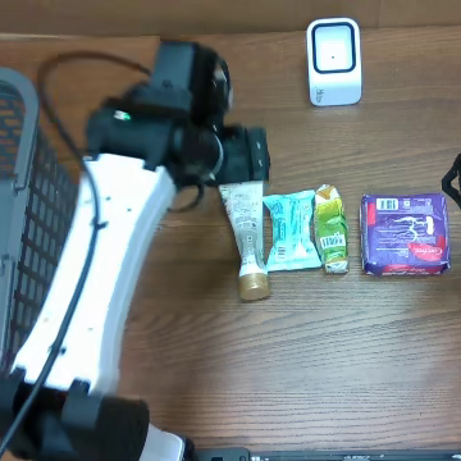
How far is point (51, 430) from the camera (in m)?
0.450
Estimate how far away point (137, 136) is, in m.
0.470
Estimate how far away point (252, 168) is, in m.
0.664
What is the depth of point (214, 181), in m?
0.652
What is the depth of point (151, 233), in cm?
48.6
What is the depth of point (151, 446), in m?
0.592
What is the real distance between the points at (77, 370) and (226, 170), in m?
0.300
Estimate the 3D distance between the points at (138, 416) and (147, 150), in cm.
21.3
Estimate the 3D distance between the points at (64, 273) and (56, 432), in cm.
12.5
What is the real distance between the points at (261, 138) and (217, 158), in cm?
7.4
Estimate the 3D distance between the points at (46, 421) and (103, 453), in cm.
6.6
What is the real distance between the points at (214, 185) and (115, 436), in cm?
30.5
